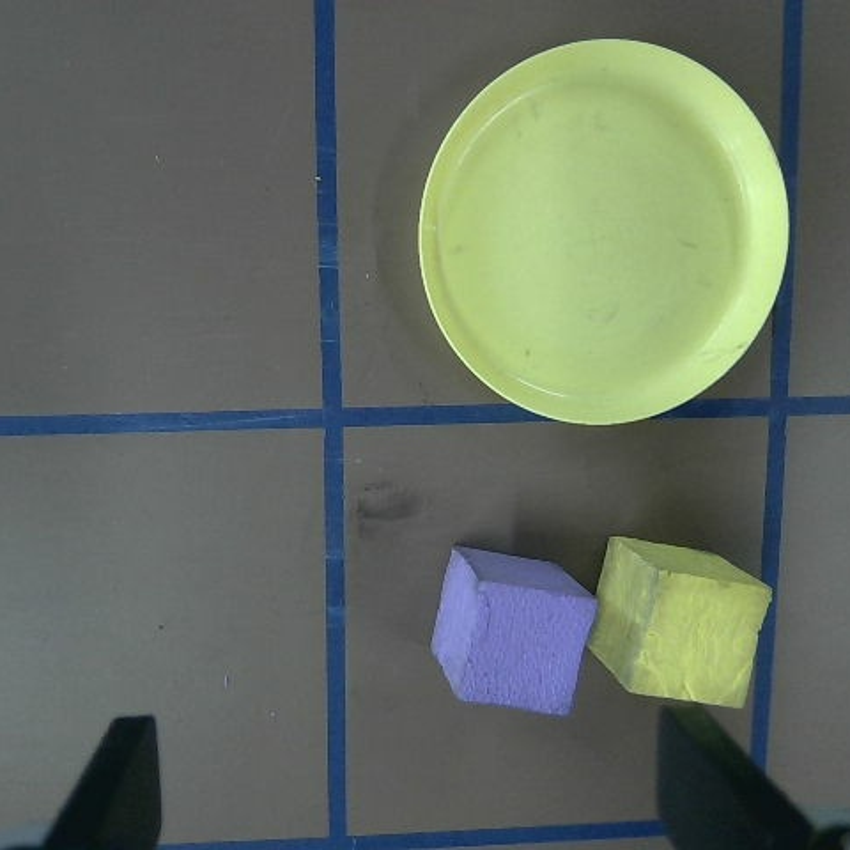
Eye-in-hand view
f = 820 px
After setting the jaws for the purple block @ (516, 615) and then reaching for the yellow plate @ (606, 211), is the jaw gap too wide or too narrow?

Too narrow.

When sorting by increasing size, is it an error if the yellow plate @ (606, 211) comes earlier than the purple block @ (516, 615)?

Yes.

